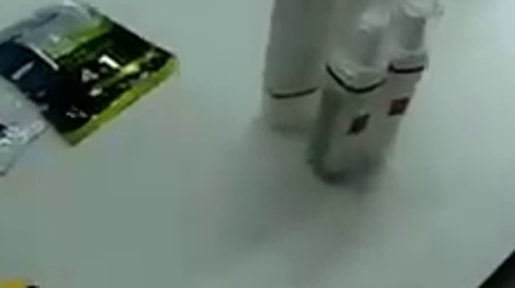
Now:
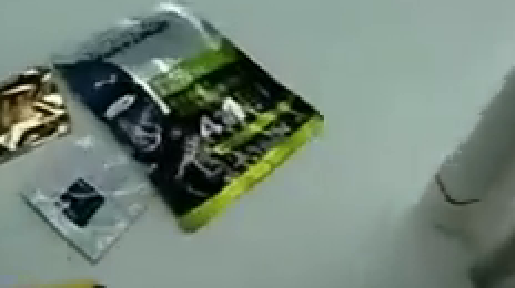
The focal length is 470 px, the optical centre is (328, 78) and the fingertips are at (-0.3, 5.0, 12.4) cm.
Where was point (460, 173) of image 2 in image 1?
[273, 71]
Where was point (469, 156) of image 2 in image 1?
[276, 55]
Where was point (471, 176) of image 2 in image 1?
[283, 71]
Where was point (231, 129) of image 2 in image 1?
[106, 75]
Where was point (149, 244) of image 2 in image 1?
[45, 157]
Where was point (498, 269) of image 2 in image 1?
[321, 143]
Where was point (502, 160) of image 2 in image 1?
[308, 56]
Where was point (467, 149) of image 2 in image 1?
[272, 50]
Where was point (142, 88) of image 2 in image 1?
[39, 56]
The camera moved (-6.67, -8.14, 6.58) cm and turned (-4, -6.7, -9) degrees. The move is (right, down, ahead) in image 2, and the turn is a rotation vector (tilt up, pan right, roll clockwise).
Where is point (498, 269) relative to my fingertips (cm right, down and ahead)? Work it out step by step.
Same point in image 1: (321, 143)
Lens distortion: too large to triangulate
Depth ≈ 23.0 cm
Right of the camera ≈ 9.3 cm
Down from the camera ≈ 10.4 cm
From the fingertips = (right, down, depth) - fingertips = (9.3, 10.4, 23.0) - (-0.3, 5.0, 12.4) = (9.6, 5.4, 10.6) cm
If I closed now, would that point be between the fingertips? no
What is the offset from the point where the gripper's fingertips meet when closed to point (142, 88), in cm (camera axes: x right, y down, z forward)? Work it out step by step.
Same point in image 1: (39, 56)
Lens distortion: too large to triangulate
Depth ≈ 28.5 cm
Right of the camera ≈ -12.0 cm
Down from the camera ≈ 0.6 cm
From the fingertips = (right, down, depth) - fingertips = (-12.0, 0.6, 28.5) - (-0.3, 5.0, 12.4) = (-11.7, -4.4, 16.1) cm
If I closed now, would that point be between the fingertips? no
